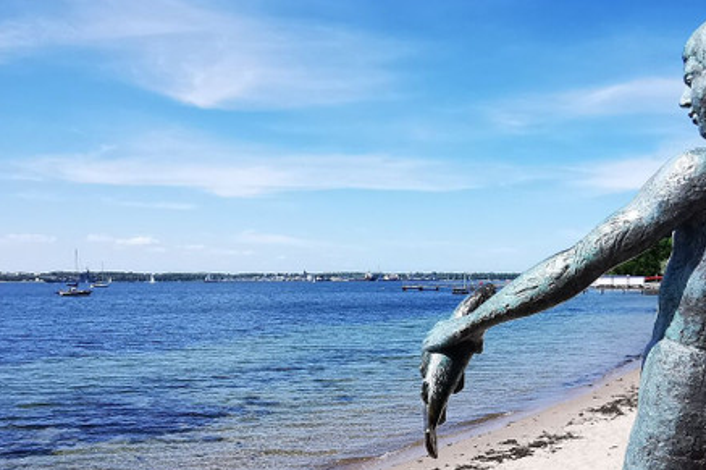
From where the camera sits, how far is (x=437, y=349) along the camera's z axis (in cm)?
221

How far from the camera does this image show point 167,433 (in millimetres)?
15412

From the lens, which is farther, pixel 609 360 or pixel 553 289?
pixel 609 360

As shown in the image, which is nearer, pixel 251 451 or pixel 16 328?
pixel 251 451

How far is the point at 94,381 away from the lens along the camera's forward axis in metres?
24.3

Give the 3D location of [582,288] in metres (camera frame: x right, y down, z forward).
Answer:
(0.72, 0.17, 2.12)

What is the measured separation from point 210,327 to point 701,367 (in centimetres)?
5215

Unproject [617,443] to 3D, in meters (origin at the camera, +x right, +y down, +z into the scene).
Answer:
(4.86, 3.83, 12.25)

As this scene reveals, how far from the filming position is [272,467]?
12.2m

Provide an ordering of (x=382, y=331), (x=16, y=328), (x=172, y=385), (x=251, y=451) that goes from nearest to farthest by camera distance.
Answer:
(x=251, y=451), (x=172, y=385), (x=382, y=331), (x=16, y=328)

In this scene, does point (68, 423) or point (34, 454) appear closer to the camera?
point (34, 454)

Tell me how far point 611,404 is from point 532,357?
1101cm

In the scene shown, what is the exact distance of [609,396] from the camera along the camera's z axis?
60.6 feet

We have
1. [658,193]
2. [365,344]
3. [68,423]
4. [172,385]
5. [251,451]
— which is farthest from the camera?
[365,344]

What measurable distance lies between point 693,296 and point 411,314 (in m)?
64.7

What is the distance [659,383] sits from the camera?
2.10m

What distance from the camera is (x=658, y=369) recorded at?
2.12m

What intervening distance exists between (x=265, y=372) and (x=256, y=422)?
360 inches

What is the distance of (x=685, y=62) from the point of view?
2338mm

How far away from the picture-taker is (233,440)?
47.3 feet

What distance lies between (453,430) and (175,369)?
51.0ft

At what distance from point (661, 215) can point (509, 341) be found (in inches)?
1362

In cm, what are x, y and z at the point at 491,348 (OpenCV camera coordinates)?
(660, 538, 3224)
